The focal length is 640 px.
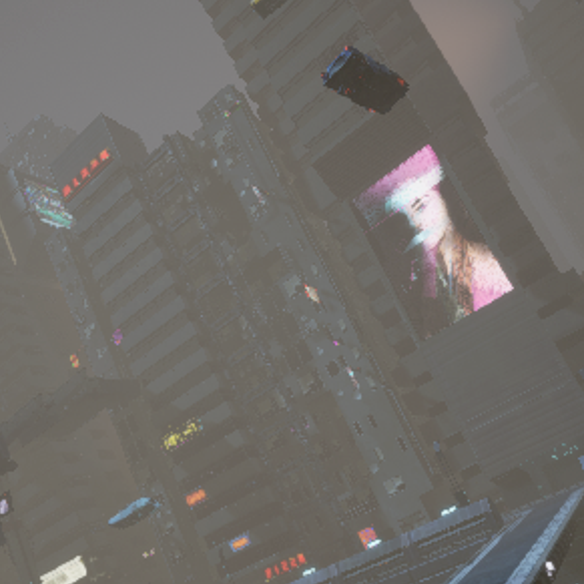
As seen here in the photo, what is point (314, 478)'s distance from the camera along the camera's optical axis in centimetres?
5967

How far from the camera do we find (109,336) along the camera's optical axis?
7192 centimetres

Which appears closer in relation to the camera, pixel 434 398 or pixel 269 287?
pixel 434 398

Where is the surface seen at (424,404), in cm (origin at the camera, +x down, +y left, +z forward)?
(1018, -1163, 5627)

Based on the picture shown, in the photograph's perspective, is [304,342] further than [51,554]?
No

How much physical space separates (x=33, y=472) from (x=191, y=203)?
38.4m

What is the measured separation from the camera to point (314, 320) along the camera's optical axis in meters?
60.6

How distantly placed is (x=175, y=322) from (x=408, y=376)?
23903mm

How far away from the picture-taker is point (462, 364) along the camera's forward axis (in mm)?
52446

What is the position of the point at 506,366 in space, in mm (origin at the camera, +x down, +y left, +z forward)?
(6138, -16763, 50845)

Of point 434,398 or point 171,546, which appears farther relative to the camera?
point 171,546

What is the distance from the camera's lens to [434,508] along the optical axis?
181 feet

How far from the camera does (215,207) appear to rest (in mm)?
69392

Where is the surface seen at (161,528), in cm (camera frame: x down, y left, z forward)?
(2494, 1370, 6363)

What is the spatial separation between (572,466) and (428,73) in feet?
119

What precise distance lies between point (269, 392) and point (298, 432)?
6.02 m

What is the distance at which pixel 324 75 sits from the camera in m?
28.3

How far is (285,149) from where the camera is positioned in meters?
69.5

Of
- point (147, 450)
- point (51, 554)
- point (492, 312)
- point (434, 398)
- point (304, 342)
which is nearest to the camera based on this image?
point (492, 312)

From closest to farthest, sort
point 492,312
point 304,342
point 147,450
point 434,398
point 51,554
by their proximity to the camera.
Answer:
1. point 492,312
2. point 434,398
3. point 304,342
4. point 147,450
5. point 51,554

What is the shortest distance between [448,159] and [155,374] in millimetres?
34517

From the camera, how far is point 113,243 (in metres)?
70.7

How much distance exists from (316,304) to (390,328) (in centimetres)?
736
